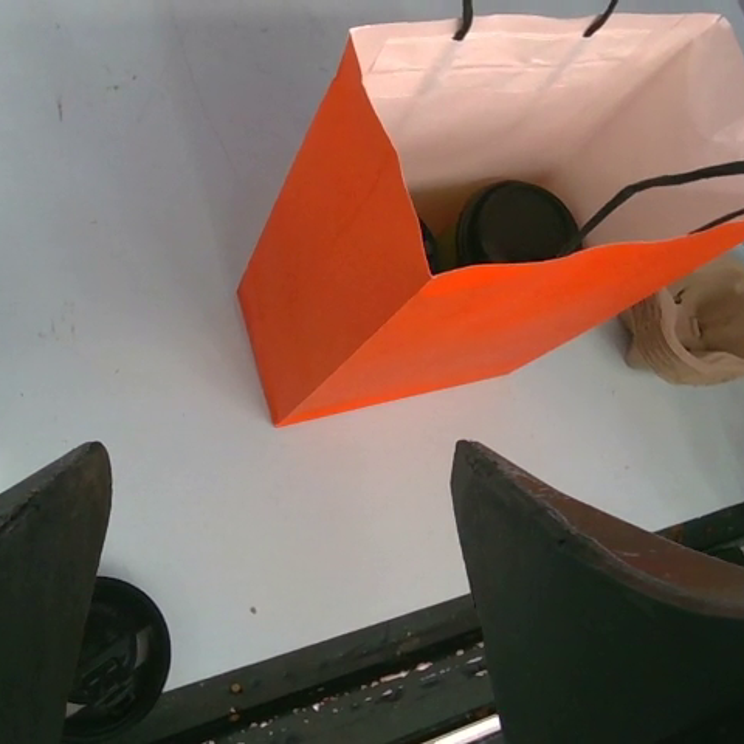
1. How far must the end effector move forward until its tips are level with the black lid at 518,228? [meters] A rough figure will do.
0.26 meters in the pointing direction.
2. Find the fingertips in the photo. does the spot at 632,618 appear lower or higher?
The spot at 632,618 is lower in the photo.
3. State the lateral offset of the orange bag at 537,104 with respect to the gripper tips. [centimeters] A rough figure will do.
Approximately 14 centimeters right.
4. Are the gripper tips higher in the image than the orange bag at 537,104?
No.
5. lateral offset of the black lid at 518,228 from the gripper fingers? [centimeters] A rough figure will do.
Estimate: 15 centimeters right.
